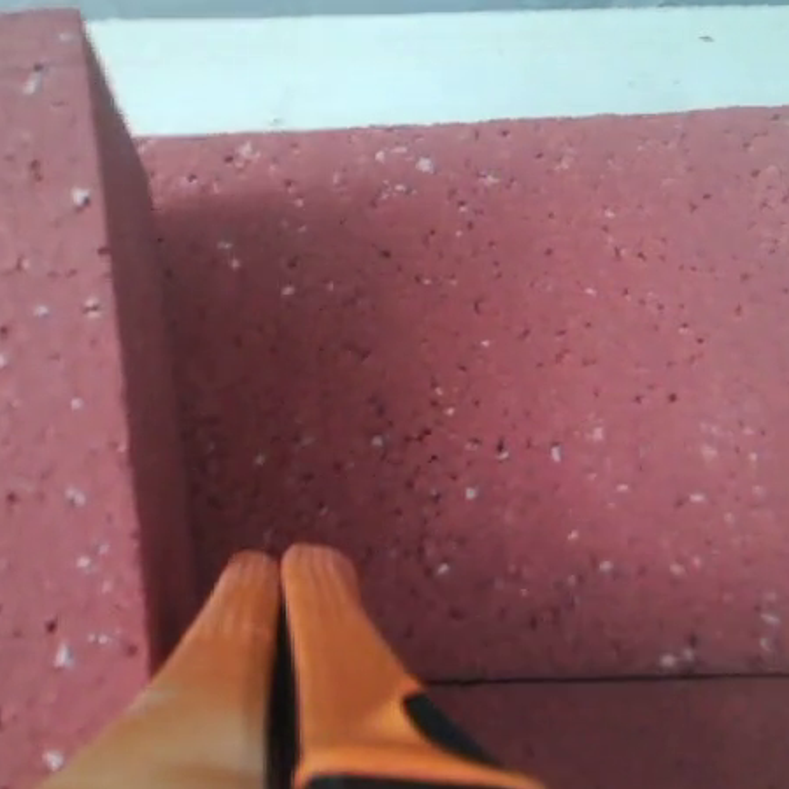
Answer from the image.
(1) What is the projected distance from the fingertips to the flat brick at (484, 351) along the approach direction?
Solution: I'd say 5.7 cm.
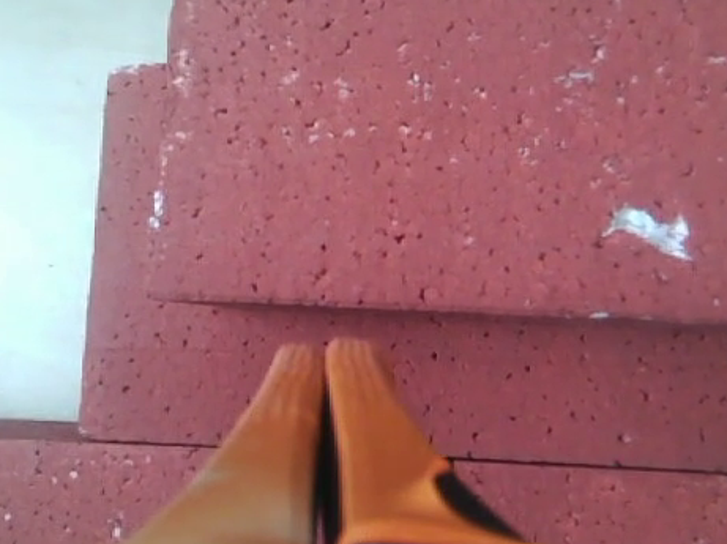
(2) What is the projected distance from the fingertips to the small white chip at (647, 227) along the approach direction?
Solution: I'd say 5.7 cm.
